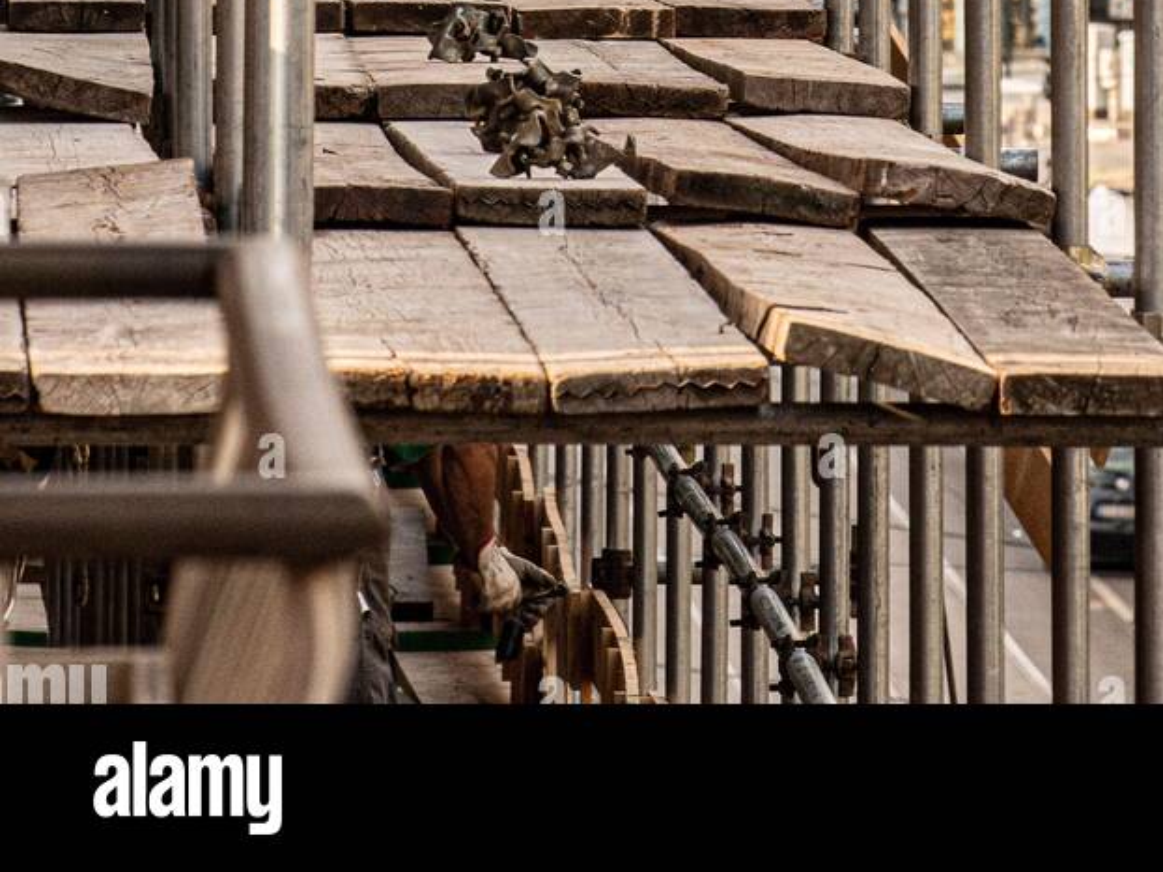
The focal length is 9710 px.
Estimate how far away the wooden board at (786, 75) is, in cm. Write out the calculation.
Edge pixels: (666, 45), (908, 114)
Actual size ≈ 36.8 cm
Size in pixels = √((908 − 666)² + (114 − 45)²) = 252 px
Distance = focal length × actual size ÷ size in pixels = 9710 × 36.8 ÷ 252 = 1418.0 cm
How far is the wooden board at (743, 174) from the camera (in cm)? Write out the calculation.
Edge pixels: (619, 165), (858, 196)
Actual size ≈ 31.0 cm
Size in pixels = √((858 − 619)² + (196 − 165)²) = 241 px
Distance = focal length × actual size ÷ size in pixels = 9710 × 31.0 ÷ 241 = 1249.0 cm
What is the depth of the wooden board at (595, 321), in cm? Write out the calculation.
Edge pixels: (461, 232), (765, 396)
Actual size ≈ 39.2 cm
Size in pixels = √((765 − 461)² + (396 − 232)²) = 345 px
Distance = focal length × actual size ÷ size in pixels = 9710 × 39.2 ÷ 345 = 1103.3 cm
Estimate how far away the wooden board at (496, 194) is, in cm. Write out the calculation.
Edge pixels: (389, 141), (647, 211)
Actual size ≈ 33.6 cm
Size in pixels = √((647 − 389)² + (211 − 141)²) = 267 px
Distance = focal length × actual size ÷ size in pixels = 9710 × 33.6 ÷ 267 = 1221.9 cm
